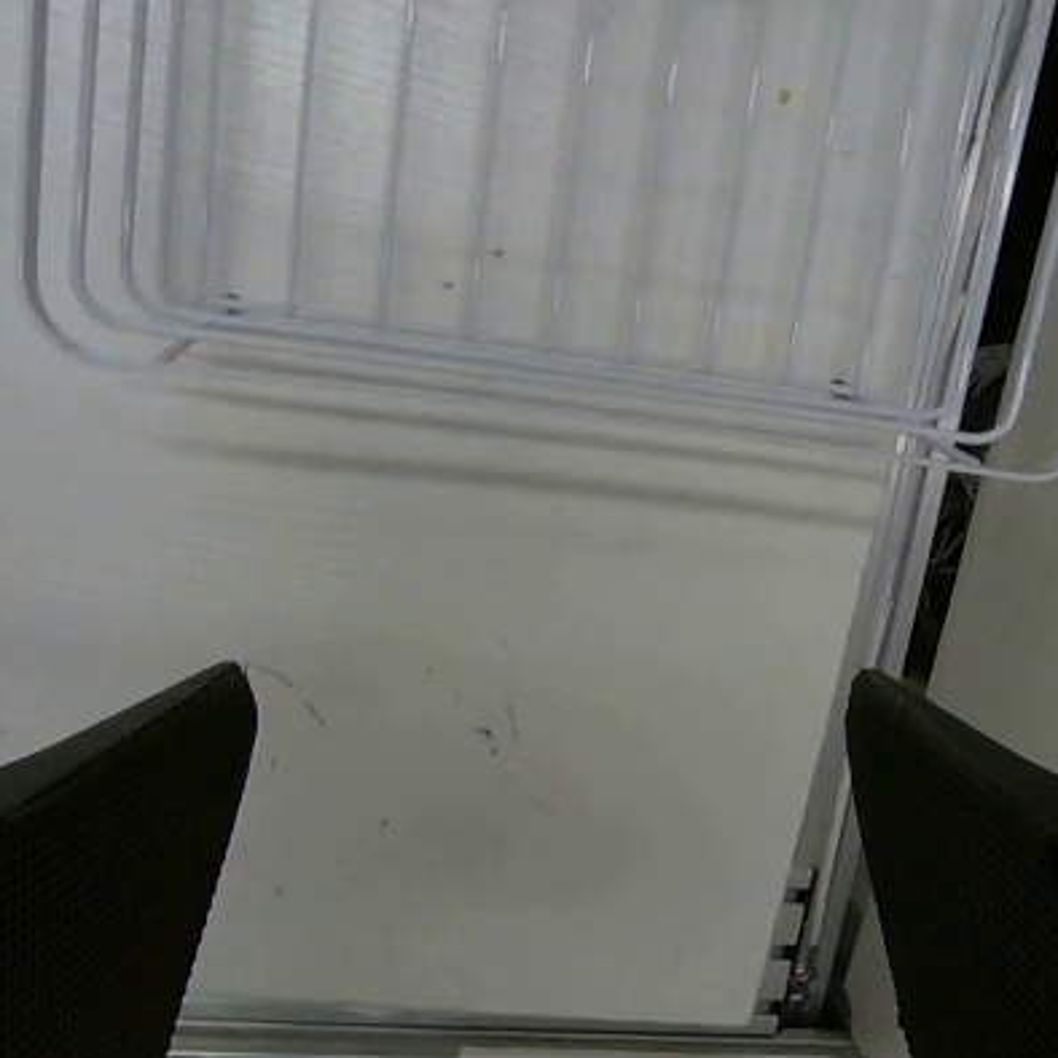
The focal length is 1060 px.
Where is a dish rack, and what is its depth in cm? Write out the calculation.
Location: (637, 167)
Edges: (25, 153), (1007, 192)
Size in pixels = √((1007 − 25)² + (192 − 153)²) = 983 px
Actual size ≈ 36.2 cm
Depth = focal length × actual size / size in pixels = 1060 × 36.2 / 983 = 39.0 cm
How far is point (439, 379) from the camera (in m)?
0.392
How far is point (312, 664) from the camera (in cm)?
40.7
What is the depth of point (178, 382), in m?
0.375
